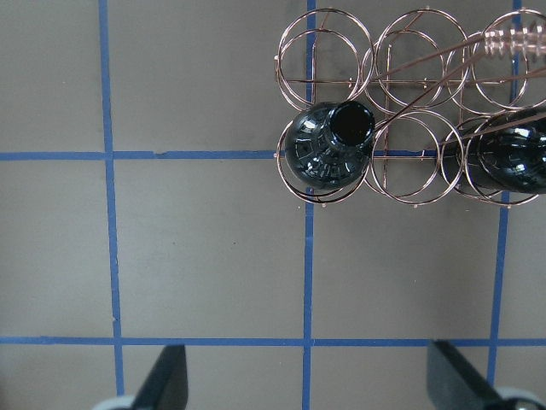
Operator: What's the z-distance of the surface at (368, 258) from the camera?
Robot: The photo places the surface at (368, 258) at a depth of 491 mm.
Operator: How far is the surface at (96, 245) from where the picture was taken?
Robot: Relative to the camera, the surface at (96, 245) sits at a depth of 493 mm.
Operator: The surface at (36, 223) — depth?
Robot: The surface at (36, 223) appears at a camera distance of 490 mm.
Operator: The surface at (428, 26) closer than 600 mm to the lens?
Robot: Yes
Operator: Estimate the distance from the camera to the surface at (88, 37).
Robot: The range from the camera to the surface at (88, 37) is 461 mm.
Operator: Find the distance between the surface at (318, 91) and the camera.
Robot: Seen from the camera, the surface at (318, 91) lies at a depth of 468 mm.
